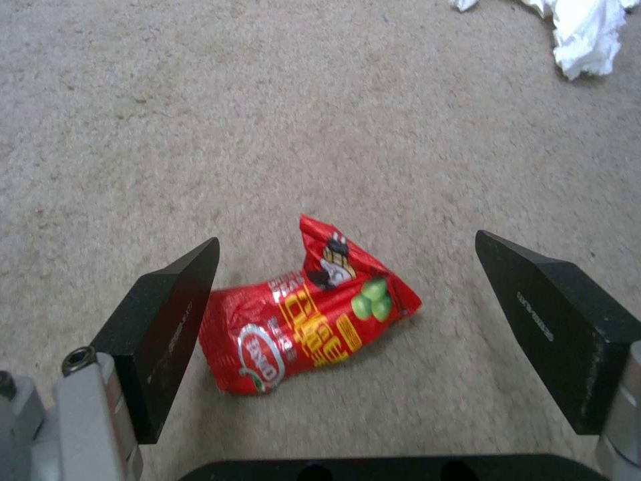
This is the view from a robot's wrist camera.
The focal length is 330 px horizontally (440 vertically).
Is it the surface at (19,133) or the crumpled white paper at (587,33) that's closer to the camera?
surface at (19,133)
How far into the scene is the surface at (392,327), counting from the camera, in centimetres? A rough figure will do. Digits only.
13
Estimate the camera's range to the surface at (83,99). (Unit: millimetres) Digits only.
173
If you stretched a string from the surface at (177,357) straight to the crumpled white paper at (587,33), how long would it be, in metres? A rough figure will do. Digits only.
0.27
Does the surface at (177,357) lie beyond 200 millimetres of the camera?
No
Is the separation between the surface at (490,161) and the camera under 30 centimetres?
Yes
